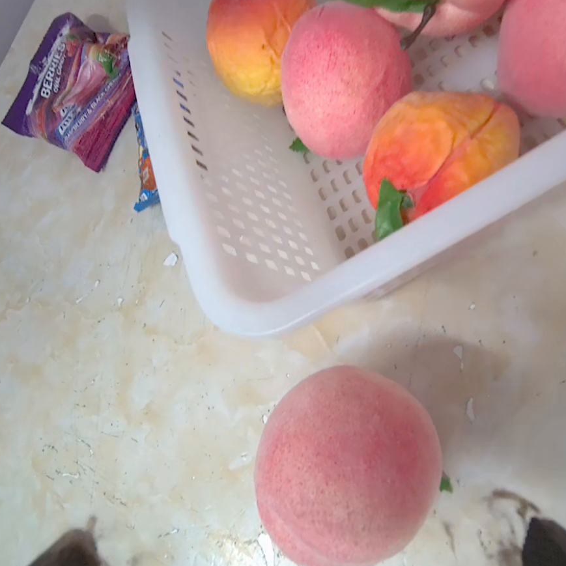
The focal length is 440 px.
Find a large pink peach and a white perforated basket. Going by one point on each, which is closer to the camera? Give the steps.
Large pink peach: pixel (347, 463), depth ~ 16.3 cm
White perforated basket: pixel (269, 219), depth ~ 24.9 cm
Depths: 16.3 < 24.9
Answer: large pink peach
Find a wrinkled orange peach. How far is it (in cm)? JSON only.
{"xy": [260, 4], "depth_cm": 25.7}
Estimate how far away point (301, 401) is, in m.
0.186
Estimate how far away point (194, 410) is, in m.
0.296
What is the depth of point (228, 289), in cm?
17.9
